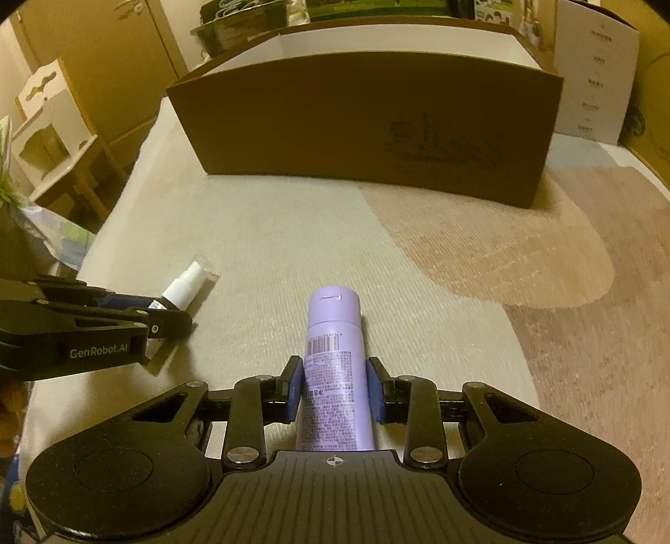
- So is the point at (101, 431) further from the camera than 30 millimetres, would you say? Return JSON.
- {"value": true}
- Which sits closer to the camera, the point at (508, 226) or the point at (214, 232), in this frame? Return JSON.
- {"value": "point at (508, 226)"}
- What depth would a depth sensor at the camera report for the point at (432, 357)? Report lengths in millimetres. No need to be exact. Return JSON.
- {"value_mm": 169}
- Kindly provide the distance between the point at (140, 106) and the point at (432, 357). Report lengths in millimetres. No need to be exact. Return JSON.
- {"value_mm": 2036}
